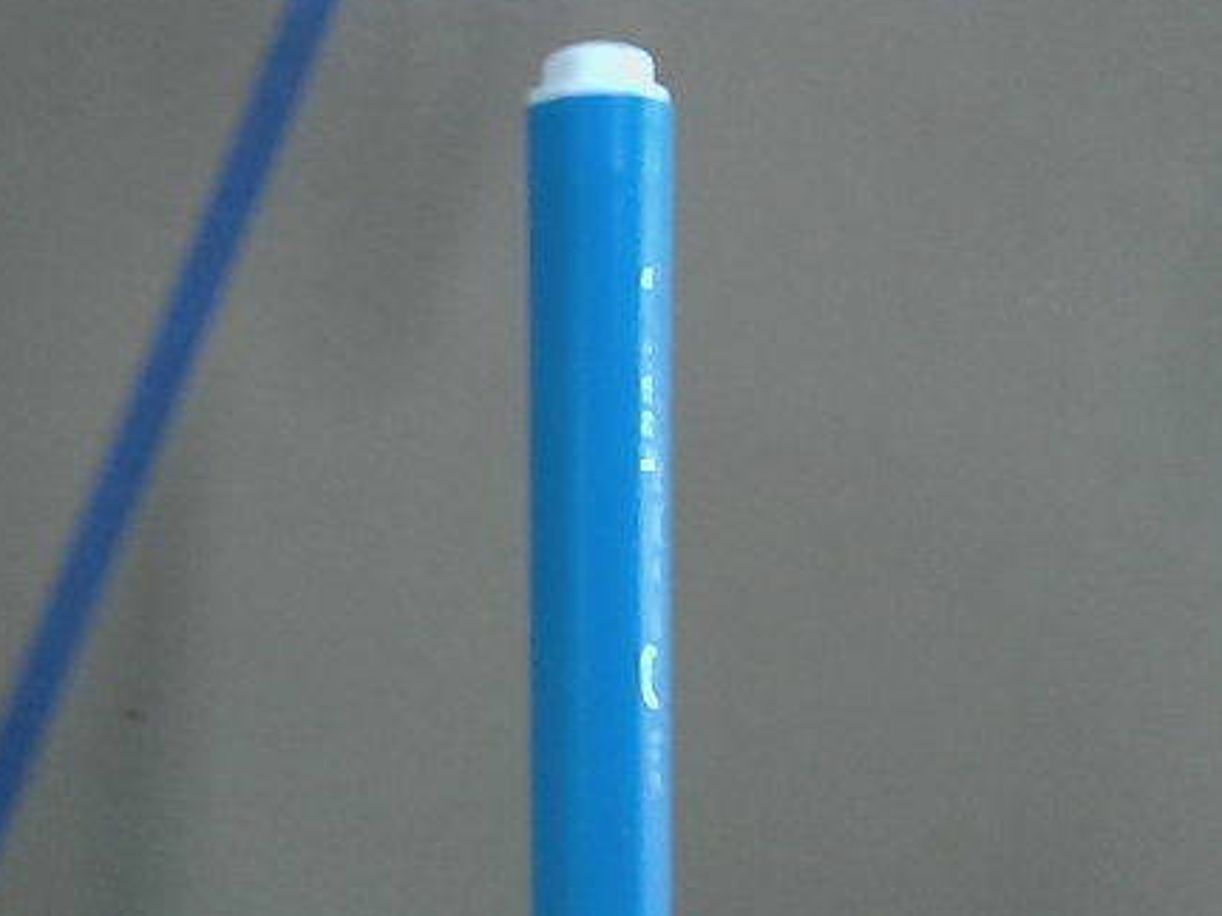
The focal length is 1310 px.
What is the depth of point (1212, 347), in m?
0.346
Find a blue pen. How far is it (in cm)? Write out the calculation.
Location: (599, 112)
Edge pixels: (534, 544), (667, 544)
Size in the image = 667 - 534 = 133 px
Real size ≈ 1.4 cm
Distance from the camera = focal length × real size / size in the image = 1310 × 1.4 / 133 = 13.8 cm
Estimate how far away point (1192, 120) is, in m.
0.338
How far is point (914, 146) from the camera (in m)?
0.318
